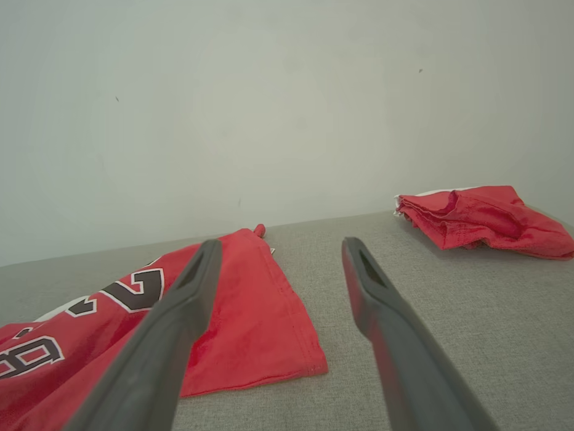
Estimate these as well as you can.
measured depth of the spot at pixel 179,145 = 63.7 cm.
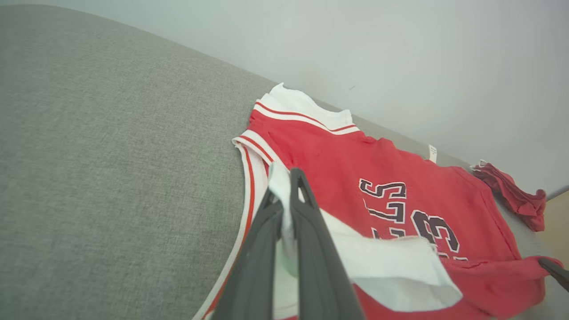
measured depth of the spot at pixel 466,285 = 22.1 cm.
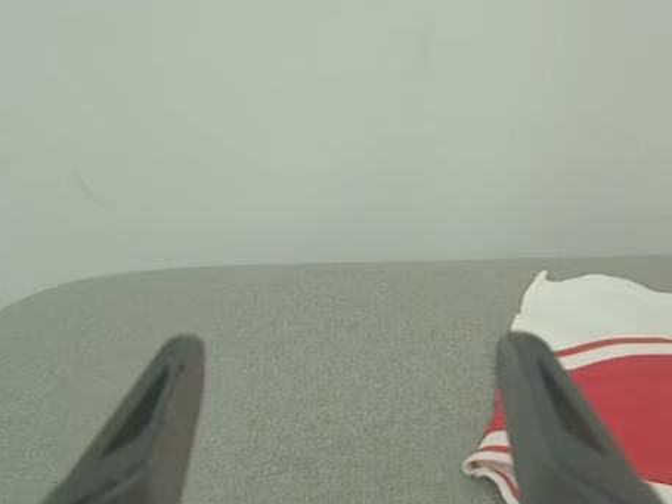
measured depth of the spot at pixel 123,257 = 74.2 cm.
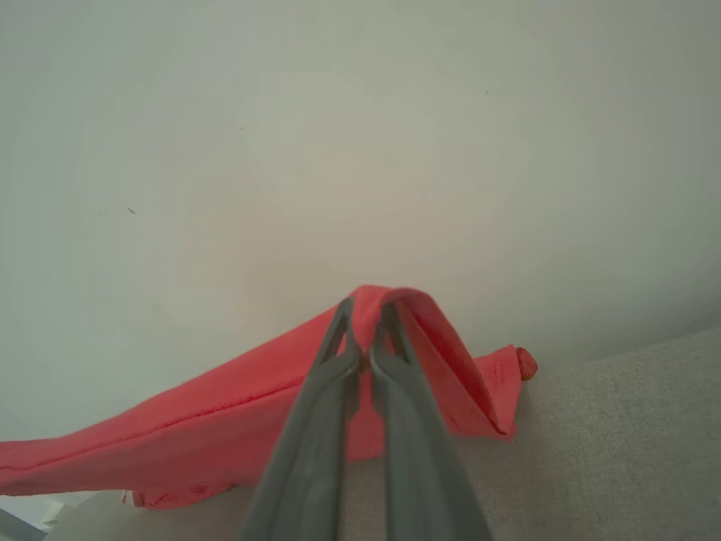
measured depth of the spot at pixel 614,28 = 24.8 cm.
